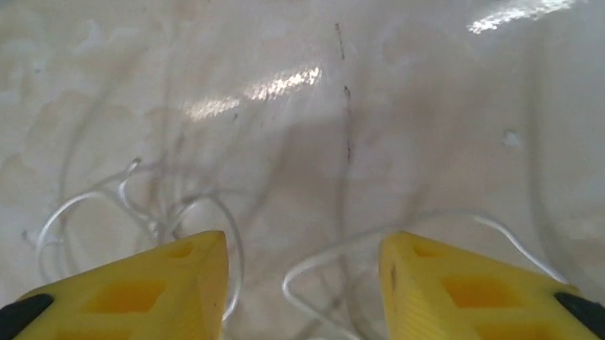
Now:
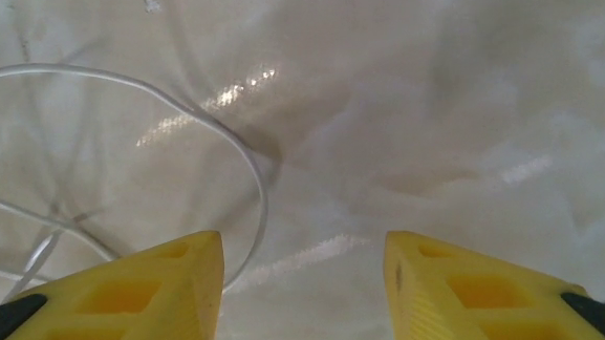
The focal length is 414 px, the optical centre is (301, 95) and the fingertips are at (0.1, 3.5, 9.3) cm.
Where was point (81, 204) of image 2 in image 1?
[365, 310]
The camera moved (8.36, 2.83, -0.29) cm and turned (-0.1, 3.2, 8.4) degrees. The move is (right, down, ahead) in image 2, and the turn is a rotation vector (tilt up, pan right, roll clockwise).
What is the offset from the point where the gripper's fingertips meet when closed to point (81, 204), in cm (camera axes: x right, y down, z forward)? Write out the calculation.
Same point in image 1: (365, 310)
Lens distortion: small
With the camera's turn undone = (365, 310) rotated by (0.1, -3.2, -8.4) degrees = (372, 297)
Disparity in x = 372 - 81 = 291 px
Pixels from centre = 372 - 301 = 71 px
Depth = (focal length * move right - pixels from centre * move ahead) / disparity = (414 * 8.36 - 71 * (-0.29)) / 291 = (3461.04 - (-20.59)) / 291 = 3481.63 / 291 = 12.0 cm
Right of the camera = (x - centre x) * depth / focal length = (81 - 301) * 12.0 / 414 = -6.4 cm
Down from the camera = (y - centre y) * depth / focal length = (204 - 95) * 12.0 / 414 = 3.2 cm
Offset = (right, down, depth) - fingertips = (-6.4, 3.2, 12.0) - (0.1, 3.5, 9.3) = (-6.5, -0.3, 2.7) cm
Between the fingers? no
